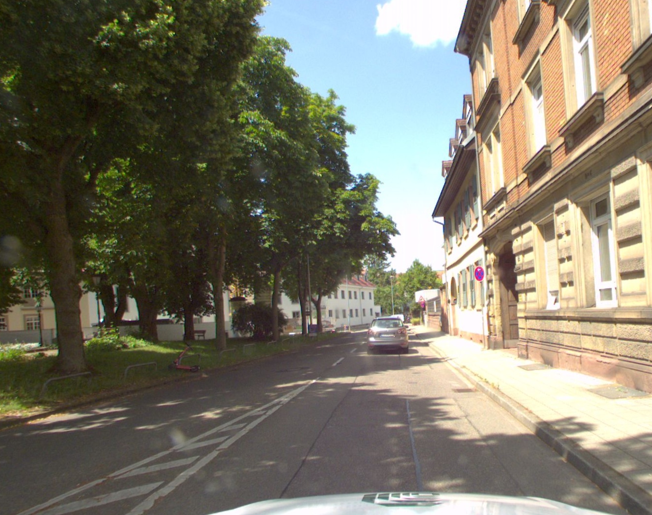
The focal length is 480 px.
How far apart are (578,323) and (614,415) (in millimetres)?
4030

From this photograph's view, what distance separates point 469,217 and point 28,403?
17301 millimetres

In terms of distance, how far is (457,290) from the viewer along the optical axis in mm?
26681

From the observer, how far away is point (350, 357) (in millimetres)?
18757

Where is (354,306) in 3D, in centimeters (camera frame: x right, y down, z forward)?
(503, 772, 7553)

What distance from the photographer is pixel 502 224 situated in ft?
47.7

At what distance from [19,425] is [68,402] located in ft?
6.35

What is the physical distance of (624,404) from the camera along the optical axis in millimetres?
6026

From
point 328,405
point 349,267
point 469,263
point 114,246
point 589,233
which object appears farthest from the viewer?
point 349,267

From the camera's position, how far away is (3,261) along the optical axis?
51.0 ft

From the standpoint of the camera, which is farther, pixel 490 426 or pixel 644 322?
pixel 644 322

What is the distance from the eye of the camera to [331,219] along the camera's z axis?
30803mm

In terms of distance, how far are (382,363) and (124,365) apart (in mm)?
8997

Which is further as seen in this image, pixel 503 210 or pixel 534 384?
pixel 503 210

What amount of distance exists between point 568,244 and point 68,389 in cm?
1228

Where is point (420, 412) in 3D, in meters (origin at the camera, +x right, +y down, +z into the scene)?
(1.51, 2.42, 7.17)

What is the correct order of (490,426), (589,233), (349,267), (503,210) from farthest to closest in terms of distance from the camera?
(349,267) → (503,210) → (589,233) → (490,426)

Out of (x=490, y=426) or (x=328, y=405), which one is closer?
(x=490, y=426)

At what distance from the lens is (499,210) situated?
15.0 meters

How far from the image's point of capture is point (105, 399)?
11.9 m

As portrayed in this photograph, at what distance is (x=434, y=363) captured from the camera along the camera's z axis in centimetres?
1532

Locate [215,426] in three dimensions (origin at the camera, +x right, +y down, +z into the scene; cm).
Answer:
(-162, 254, 727)

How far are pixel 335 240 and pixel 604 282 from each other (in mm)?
21433
